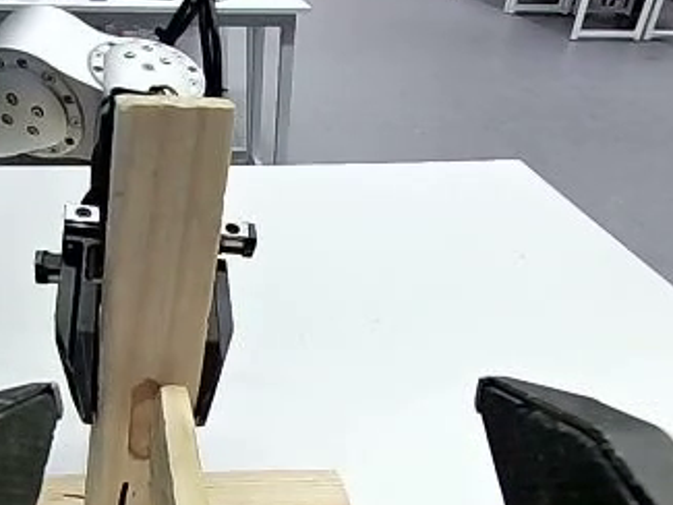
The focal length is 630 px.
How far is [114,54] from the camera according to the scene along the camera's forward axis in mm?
312

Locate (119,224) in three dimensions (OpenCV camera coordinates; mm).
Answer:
(-66, -9, 189)

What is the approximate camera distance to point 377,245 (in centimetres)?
65.5

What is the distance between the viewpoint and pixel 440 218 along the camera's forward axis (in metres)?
0.718

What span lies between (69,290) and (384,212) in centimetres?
51.6

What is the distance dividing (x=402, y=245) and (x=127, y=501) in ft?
1.564

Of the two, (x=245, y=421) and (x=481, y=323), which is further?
(x=481, y=323)

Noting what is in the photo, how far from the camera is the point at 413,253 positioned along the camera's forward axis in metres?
0.641

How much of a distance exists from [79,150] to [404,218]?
448 millimetres

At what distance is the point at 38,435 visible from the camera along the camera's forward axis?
0.283 ft

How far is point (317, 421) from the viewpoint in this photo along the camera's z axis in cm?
41.5

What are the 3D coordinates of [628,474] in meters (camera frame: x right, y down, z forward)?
(0.029, 0.022, 0.064)

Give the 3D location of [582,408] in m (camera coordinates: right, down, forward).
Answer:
(0.030, 0.019, 0.080)

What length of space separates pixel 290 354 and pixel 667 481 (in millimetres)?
426

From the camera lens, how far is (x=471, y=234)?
685mm

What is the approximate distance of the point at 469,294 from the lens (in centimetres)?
57.8

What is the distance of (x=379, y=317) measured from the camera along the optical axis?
1.756 ft

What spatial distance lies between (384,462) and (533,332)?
0.203 metres

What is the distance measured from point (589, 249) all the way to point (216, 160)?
553mm

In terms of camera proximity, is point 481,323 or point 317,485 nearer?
point 317,485
